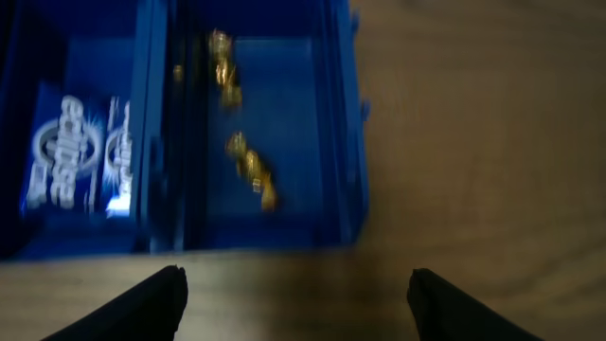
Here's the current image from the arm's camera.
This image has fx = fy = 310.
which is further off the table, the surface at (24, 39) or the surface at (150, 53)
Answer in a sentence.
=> The surface at (150, 53) is higher.
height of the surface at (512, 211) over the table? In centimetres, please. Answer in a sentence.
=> It's 0.0 cm up.
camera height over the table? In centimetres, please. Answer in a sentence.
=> The camera is at 21.5 cm.
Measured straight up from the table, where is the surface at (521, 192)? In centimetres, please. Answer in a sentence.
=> It's 0.0 cm up.
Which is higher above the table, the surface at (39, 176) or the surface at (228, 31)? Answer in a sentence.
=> The surface at (39, 176) is higher.
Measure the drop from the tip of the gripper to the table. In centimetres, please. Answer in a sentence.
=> The drop is 11.2 cm.
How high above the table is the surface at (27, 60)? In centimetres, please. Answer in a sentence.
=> Its height is 3.6 cm.
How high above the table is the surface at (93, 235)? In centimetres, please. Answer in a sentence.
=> Its height is 2.7 cm.
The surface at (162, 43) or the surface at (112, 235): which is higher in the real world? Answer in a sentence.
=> The surface at (162, 43) is higher.
